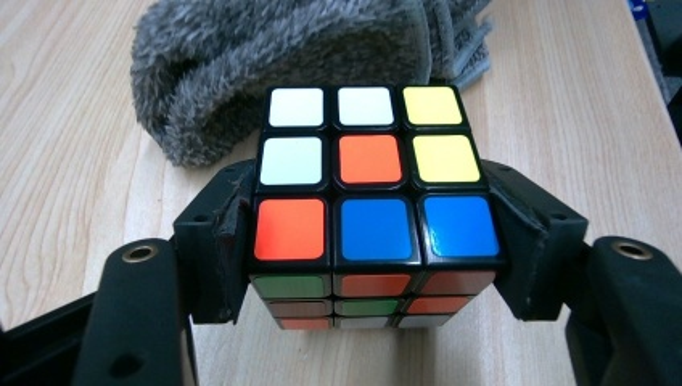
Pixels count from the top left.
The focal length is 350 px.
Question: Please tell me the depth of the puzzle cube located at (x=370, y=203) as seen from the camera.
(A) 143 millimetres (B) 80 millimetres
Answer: (B) 80 millimetres

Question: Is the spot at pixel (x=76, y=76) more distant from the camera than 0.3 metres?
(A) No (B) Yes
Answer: (A) No

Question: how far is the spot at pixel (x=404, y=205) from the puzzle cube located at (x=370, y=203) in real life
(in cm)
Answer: 0.8 centimetres

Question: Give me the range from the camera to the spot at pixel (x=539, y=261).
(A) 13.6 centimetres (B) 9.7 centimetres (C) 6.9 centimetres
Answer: (C) 6.9 centimetres

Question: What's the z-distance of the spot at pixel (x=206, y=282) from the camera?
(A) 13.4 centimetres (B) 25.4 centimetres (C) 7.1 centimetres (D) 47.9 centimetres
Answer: (C) 7.1 centimetres

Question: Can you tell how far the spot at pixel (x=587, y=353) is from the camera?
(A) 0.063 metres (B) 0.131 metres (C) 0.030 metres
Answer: (A) 0.063 metres

